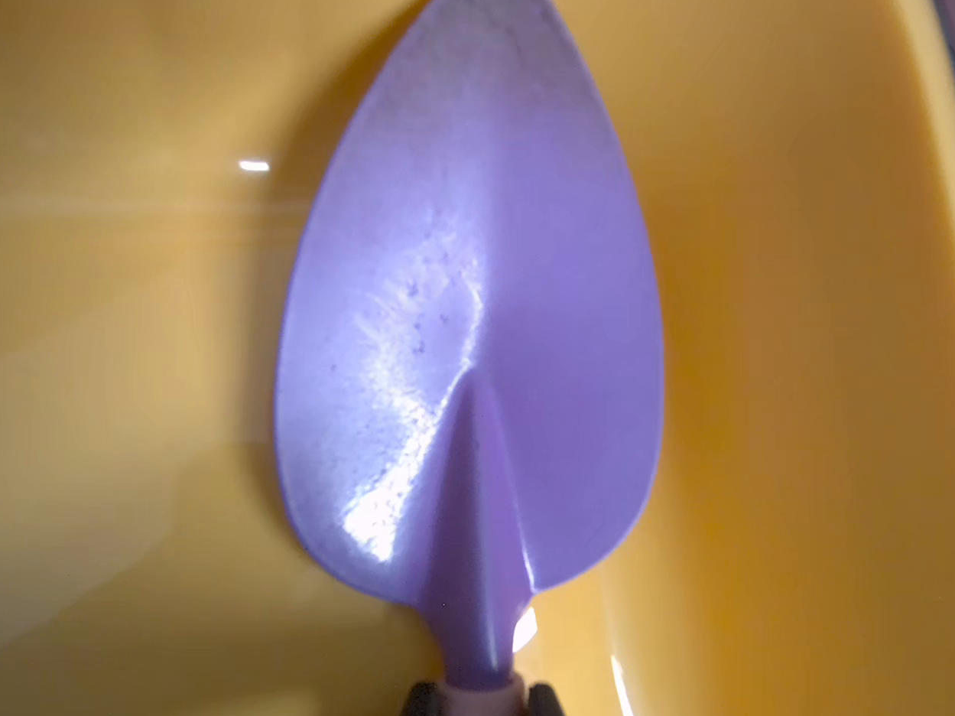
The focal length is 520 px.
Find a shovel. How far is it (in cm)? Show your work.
Location: (472, 356)
Edges: (277, 364), (662, 426)
Apparent size = sqrt((662 - 277)^2 + (426 - 364)^2) = 390 px
Actual size: about 6.4 cm
Distance from the camera = focal length * actual size / apparent size = 520 * 6.4 / 390 = 8.5 cm
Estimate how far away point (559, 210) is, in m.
0.082
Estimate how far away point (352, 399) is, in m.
0.079
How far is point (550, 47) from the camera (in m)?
0.078
